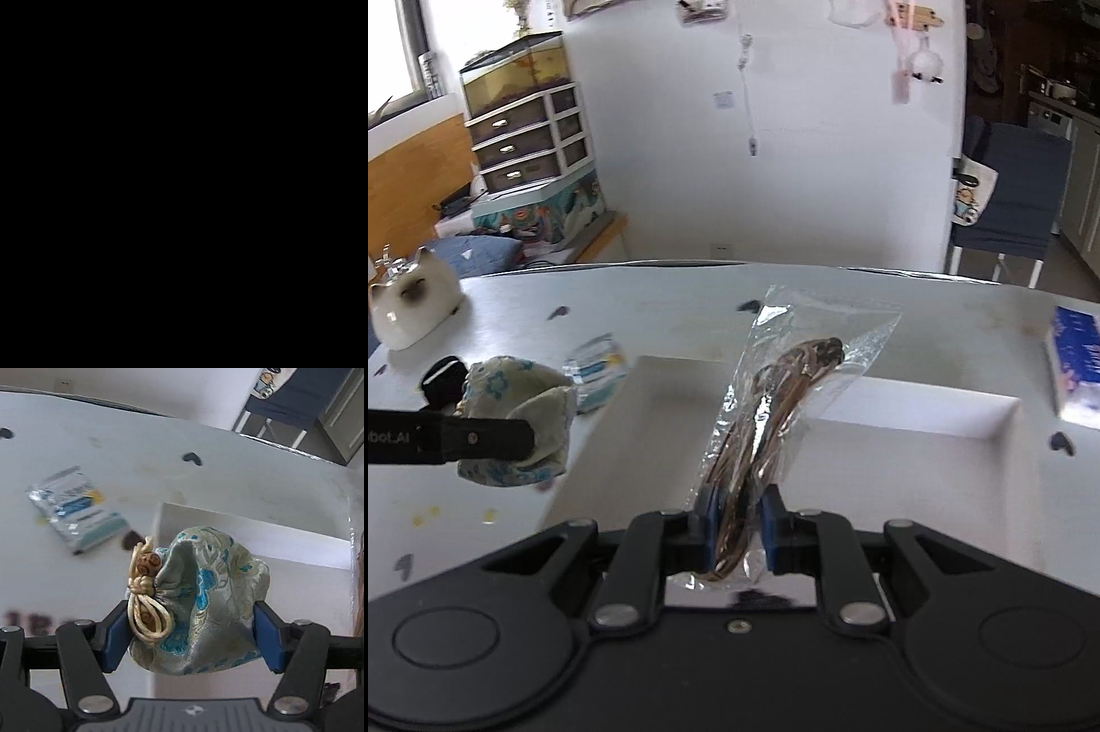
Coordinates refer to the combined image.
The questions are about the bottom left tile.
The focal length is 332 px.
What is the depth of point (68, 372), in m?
1.120
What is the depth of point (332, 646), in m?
0.090
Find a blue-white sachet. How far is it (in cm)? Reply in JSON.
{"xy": [77, 509], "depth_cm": 31.5}
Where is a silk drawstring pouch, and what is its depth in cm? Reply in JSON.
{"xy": [207, 602], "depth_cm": 12.9}
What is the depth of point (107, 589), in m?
0.285
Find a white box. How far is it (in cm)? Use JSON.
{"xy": [238, 524], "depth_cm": 33.2}
